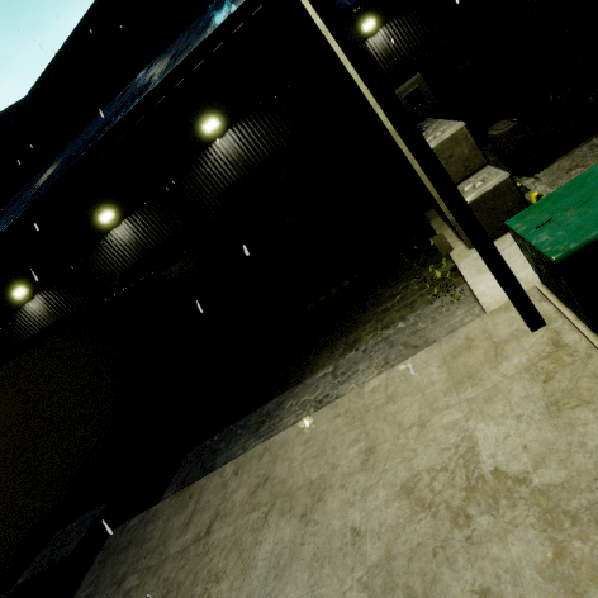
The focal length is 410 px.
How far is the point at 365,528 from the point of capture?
13.3 ft

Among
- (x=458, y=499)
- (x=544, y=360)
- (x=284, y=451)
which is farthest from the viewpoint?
(x=284, y=451)

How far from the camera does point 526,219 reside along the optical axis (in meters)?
4.10

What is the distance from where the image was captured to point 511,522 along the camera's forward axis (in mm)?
3124

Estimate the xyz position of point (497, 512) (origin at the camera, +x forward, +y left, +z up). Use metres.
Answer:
(3.25, -1.58, -1.67)

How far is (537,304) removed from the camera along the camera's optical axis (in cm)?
466

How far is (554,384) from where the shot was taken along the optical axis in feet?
12.2

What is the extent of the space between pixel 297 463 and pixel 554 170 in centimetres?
705

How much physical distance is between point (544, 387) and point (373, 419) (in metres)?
2.10

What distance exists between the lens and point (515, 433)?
364cm

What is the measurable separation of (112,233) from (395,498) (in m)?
13.9

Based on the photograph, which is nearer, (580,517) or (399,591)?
(580,517)

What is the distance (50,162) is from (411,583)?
49.8 ft

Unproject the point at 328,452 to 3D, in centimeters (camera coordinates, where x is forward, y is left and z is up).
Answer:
(533, -41, -192)

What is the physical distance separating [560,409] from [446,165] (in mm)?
5371

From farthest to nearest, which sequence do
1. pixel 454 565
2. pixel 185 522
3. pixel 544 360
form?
pixel 185 522, pixel 544 360, pixel 454 565

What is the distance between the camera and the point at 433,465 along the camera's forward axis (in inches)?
158

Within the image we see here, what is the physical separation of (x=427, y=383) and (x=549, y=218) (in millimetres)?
2373

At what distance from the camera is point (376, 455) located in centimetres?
468

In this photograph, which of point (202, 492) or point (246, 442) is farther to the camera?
point (246, 442)

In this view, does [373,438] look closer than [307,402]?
Yes

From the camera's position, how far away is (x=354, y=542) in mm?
4031

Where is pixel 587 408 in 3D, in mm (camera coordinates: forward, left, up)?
(3319, -2438, -920)
